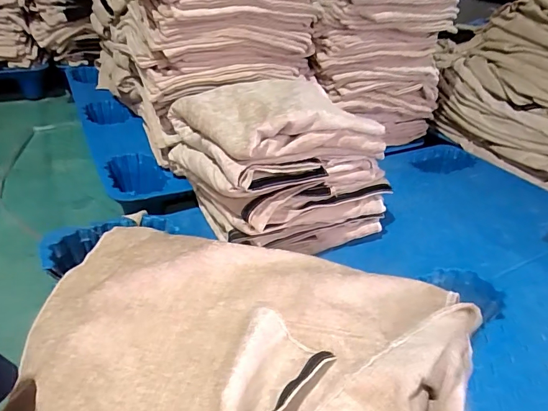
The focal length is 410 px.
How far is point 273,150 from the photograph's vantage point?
0.659 meters

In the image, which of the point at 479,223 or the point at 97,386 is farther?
the point at 479,223

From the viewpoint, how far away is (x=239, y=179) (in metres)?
0.655

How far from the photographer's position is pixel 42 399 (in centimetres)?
51.8

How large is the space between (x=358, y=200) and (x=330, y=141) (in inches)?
6.12

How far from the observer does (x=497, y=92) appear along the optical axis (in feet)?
3.957

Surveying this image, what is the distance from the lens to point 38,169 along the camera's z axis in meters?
1.318

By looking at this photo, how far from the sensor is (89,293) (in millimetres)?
636

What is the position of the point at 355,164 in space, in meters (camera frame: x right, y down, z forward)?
(0.152, -0.077, 0.762)

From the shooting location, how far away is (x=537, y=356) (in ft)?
2.090

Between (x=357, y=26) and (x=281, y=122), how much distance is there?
52.8 cm

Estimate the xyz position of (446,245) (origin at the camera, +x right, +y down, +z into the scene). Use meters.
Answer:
(0.362, 0.084, 0.860)

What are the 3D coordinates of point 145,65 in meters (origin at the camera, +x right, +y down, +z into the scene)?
(-0.303, -0.329, 0.961)

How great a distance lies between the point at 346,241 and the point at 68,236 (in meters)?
0.559

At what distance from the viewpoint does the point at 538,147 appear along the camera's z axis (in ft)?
3.611

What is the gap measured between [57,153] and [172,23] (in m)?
0.772

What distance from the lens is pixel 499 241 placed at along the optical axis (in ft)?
2.860

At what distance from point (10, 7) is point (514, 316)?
200.3 centimetres

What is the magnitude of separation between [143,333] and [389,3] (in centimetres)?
92.0

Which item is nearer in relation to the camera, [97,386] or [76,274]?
[97,386]

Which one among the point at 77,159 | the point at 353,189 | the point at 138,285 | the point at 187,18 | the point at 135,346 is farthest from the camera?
the point at 77,159

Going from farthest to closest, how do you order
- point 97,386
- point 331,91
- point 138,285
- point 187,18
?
point 331,91, point 187,18, point 138,285, point 97,386
